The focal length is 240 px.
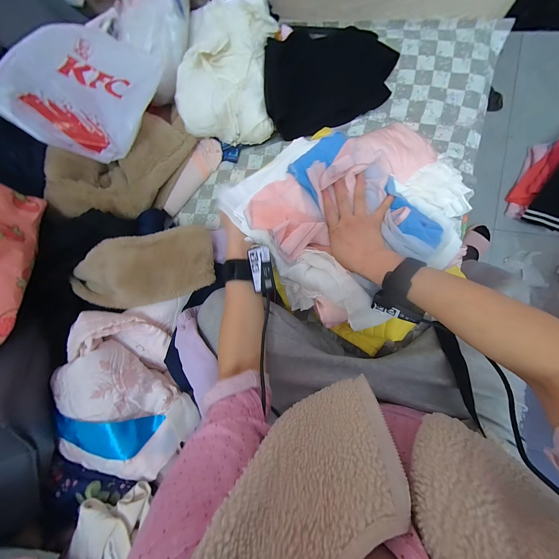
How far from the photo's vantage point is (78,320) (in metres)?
0.426

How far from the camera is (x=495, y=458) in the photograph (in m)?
0.249

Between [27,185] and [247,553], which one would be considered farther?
[27,185]

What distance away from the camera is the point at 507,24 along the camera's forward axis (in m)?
0.533

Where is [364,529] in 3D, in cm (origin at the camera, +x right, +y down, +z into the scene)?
(6.1, 17.9, 16.9)

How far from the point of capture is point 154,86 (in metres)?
0.484

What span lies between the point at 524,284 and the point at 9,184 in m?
1.502

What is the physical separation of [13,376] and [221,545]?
396 mm

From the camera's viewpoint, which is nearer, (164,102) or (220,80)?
(220,80)

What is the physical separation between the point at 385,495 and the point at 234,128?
66.7 cm

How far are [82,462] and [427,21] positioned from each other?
115.1 cm

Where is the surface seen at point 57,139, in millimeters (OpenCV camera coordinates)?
(-411, -260, 438)

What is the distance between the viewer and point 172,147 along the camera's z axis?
1.754ft

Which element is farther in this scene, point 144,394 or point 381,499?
point 144,394

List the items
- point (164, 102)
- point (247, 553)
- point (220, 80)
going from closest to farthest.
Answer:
point (247, 553), point (220, 80), point (164, 102)

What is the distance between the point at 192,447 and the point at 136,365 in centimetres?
24.0

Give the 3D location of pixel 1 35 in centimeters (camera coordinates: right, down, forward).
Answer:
(-64.7, -56.8, 55.1)

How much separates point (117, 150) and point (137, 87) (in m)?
0.127

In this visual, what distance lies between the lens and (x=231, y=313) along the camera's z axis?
14.51 inches

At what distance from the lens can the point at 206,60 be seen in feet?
1.723

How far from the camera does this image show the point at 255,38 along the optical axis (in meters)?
0.518

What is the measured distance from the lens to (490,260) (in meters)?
0.908

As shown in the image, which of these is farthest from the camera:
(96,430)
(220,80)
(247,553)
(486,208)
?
(486,208)
